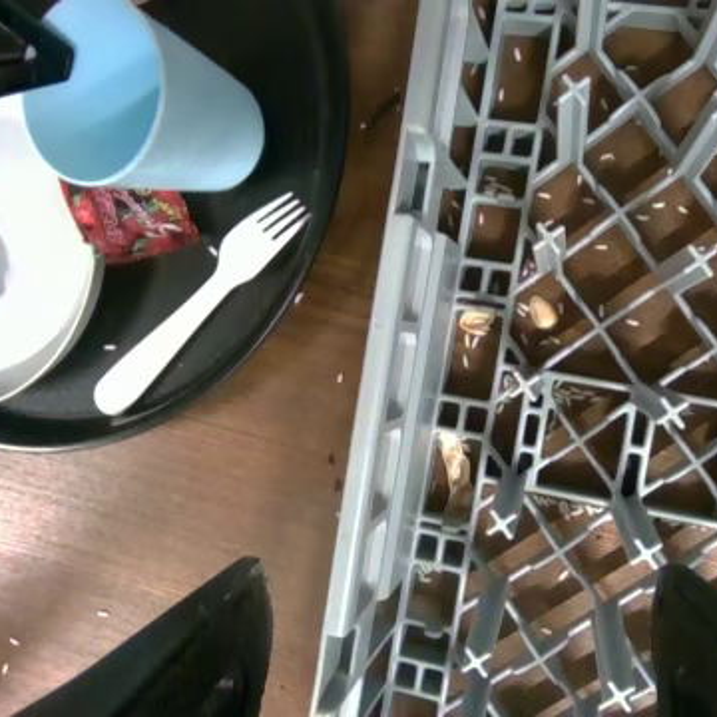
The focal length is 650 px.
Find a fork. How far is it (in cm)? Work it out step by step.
Location: (271, 226)
Edges: (96, 405), (295, 199)
Apparent span = √((295 − 96)² + (405 − 199)²) = 286 px
Real span ≈ 16.1 cm
Distance from the camera = focal length × real span / apparent span = 650 × 16.1 / 286 = 36.6 cm
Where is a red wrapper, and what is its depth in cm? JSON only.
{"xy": [134, 222], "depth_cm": 33.5}
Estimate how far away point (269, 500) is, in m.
0.353
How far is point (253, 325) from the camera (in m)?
0.345
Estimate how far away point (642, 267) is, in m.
0.312
